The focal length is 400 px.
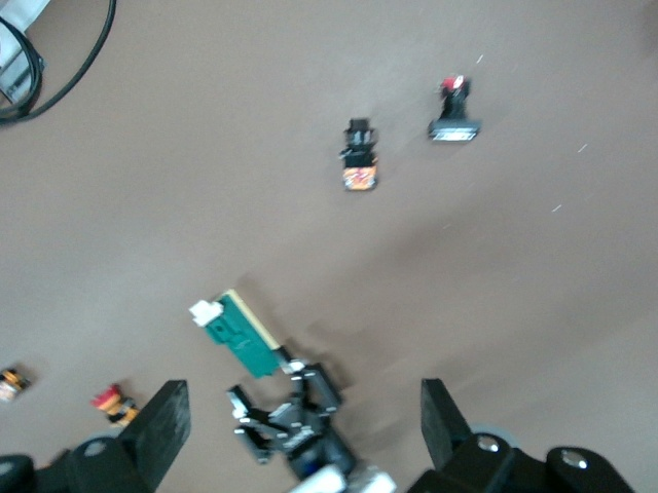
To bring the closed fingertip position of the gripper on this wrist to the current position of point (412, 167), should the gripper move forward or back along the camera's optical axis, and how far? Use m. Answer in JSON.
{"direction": "forward", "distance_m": 0.289}

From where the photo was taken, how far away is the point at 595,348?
47.5 centimetres

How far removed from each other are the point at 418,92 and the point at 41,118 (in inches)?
18.82

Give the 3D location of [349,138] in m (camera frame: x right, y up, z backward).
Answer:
(0.019, 0.119, -0.429)

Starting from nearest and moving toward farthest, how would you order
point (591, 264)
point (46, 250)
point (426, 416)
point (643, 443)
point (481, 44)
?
point (426, 416) < point (481, 44) < point (591, 264) < point (643, 443) < point (46, 250)

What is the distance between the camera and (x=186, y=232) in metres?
0.520

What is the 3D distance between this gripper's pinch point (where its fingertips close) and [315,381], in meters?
0.334

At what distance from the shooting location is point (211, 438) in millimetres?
607

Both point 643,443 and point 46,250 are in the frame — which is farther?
point 46,250

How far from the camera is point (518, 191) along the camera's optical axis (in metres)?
0.441

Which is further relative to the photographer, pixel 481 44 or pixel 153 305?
pixel 153 305

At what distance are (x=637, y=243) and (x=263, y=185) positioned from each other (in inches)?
16.97

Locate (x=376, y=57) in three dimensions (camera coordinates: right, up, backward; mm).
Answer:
(49, 207, -428)

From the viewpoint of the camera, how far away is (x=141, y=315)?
566 mm

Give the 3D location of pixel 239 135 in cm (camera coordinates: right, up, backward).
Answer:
(-11.1, 13.6, -47.6)

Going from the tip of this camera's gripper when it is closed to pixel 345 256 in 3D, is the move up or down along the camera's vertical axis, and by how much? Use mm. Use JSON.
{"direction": "up", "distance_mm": 50}

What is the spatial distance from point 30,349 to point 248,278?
395 mm

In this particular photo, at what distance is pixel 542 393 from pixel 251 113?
0.500 metres

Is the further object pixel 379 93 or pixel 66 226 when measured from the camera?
pixel 66 226

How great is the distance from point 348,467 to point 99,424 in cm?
43.0

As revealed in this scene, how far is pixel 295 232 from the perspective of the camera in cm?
49.7

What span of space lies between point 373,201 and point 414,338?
0.183 metres

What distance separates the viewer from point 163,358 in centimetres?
58.0

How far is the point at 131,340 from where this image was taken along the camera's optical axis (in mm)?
581

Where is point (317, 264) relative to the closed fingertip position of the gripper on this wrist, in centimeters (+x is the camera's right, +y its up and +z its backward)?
(-0.7, 3.9, -33.9)

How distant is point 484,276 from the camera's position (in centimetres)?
47.3

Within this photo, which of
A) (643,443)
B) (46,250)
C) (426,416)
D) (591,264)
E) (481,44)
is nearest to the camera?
(426,416)
